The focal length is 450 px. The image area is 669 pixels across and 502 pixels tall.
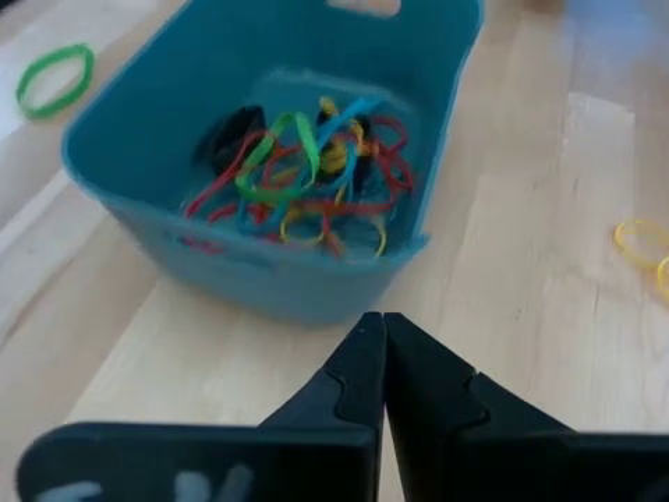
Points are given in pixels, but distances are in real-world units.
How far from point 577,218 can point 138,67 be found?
0.820 ft

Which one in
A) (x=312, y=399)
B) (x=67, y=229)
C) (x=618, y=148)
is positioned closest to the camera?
(x=312, y=399)

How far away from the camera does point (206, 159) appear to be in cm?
25.8

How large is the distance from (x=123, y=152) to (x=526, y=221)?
0.218 m

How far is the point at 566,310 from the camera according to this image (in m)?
0.235

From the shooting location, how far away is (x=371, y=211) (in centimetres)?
24.9

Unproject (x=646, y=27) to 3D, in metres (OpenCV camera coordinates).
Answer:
(0.269, -0.193, 0.392)

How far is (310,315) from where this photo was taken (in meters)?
0.201

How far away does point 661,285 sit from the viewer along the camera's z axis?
0.247m

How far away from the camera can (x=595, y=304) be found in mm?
238

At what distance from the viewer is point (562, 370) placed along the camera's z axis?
0.216 m

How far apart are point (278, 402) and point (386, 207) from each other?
4.64 inches

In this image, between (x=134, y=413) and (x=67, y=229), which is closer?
(x=134, y=413)

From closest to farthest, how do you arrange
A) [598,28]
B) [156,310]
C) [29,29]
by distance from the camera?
[156,310] < [29,29] < [598,28]

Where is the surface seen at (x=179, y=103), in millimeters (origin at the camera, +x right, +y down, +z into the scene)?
(-80, -76, 231)

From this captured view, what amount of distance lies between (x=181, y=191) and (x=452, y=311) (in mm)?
159

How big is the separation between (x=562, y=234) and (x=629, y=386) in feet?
0.290

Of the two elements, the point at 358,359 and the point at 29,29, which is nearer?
the point at 358,359

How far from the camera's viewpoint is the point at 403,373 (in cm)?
8.1

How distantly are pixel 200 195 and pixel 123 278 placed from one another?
58 mm

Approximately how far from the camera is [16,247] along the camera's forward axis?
232 millimetres

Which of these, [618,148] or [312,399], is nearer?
[312,399]

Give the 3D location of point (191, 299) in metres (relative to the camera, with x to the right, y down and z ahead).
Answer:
(-0.071, 0.024, 0.223)
